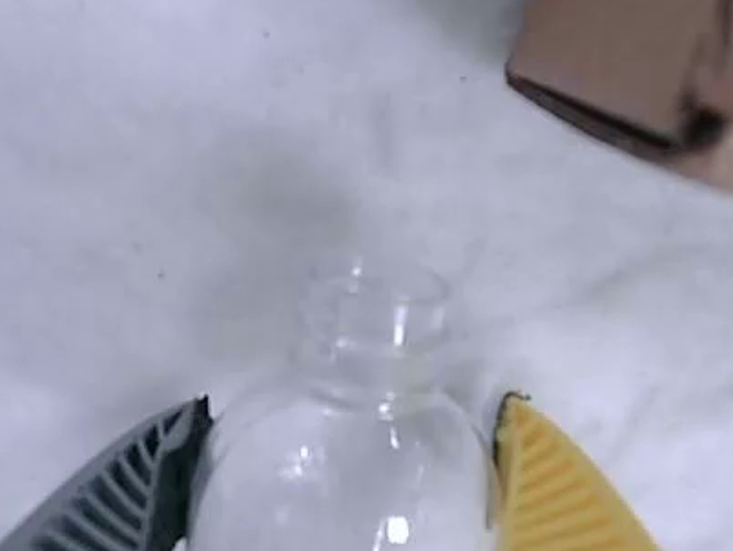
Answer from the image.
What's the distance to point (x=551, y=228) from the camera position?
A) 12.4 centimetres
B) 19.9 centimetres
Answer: A
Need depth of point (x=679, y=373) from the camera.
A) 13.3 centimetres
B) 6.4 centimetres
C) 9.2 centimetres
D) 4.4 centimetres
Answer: A
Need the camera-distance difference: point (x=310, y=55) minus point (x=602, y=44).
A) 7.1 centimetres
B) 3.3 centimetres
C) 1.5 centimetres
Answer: B
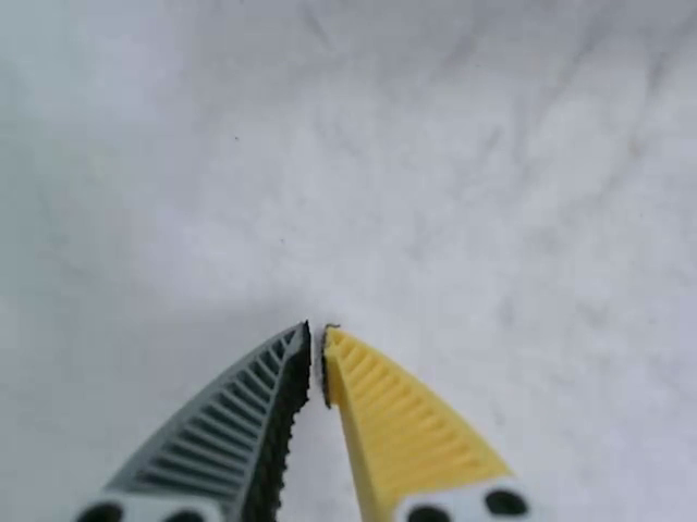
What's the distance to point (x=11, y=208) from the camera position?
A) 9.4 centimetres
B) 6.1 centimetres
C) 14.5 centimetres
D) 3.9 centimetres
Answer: C
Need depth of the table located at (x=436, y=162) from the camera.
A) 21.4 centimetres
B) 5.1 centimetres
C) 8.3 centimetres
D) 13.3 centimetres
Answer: D
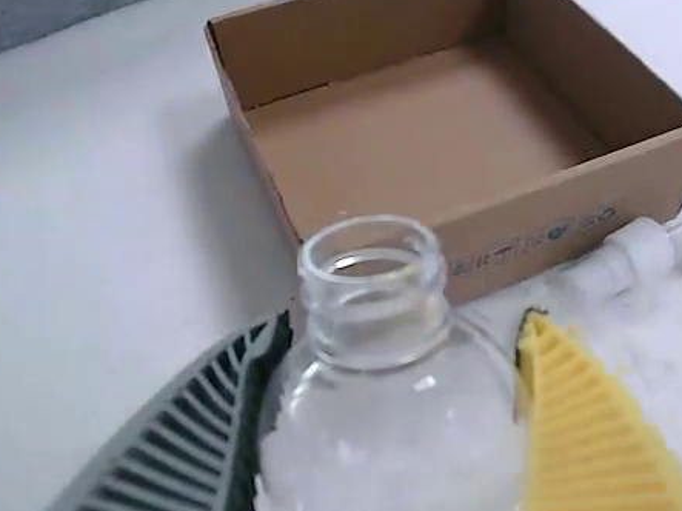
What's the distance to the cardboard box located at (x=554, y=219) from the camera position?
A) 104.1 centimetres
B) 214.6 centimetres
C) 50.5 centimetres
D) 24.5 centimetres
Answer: D
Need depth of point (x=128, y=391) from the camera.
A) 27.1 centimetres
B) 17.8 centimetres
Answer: A
